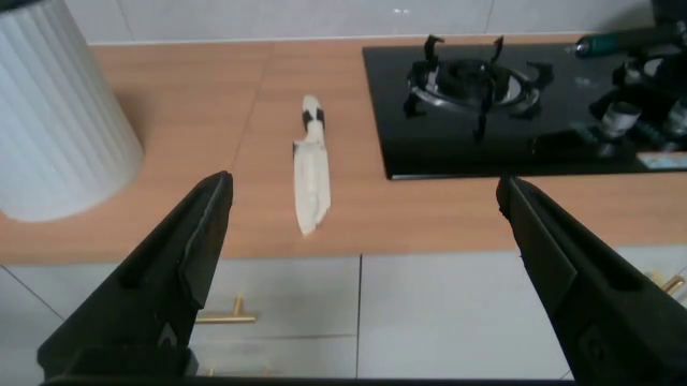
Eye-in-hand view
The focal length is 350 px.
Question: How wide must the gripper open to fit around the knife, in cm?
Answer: 3.9

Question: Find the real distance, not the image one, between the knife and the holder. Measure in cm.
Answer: 24.5

